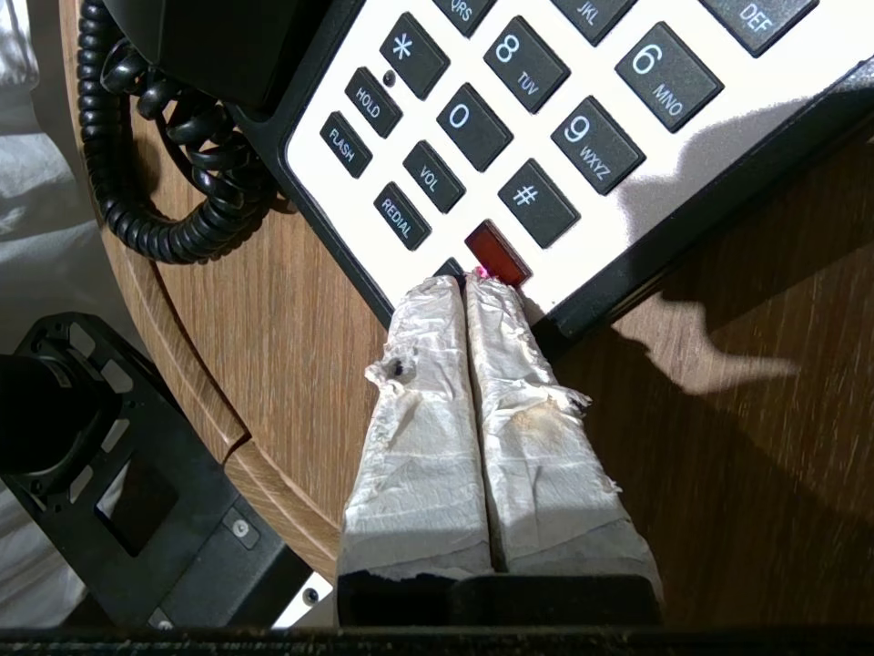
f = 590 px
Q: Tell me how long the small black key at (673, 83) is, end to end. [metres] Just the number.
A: 0.015
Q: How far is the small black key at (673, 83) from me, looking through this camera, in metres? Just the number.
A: 0.094
